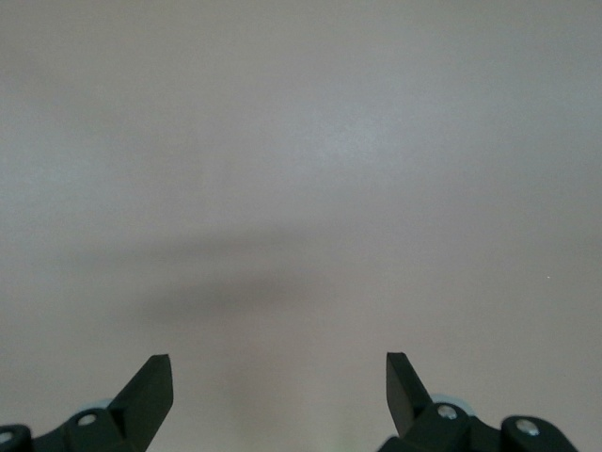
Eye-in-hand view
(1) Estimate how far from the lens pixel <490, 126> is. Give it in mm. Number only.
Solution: 589
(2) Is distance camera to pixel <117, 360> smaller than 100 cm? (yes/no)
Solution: Yes.
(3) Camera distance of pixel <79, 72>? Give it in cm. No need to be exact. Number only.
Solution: 58
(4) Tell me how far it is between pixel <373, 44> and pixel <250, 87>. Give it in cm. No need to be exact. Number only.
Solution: 21
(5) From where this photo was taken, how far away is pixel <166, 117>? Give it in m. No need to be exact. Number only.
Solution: 0.59
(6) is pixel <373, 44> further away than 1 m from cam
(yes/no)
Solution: No.
